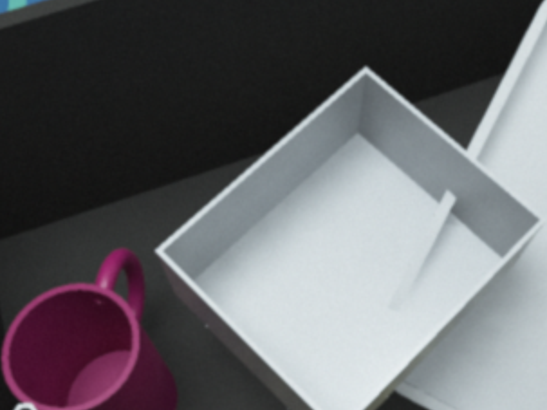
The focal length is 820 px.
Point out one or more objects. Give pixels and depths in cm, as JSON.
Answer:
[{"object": "mug", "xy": [89, 358], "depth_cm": 47.7}, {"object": "bin", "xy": [347, 255], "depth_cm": 44.0}]

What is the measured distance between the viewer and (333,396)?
1.344 feet

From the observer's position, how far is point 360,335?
422 millimetres

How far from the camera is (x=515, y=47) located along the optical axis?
54.3 centimetres

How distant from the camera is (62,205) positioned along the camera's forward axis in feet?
1.72

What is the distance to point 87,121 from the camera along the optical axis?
46.8cm

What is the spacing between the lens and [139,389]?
1.320 ft
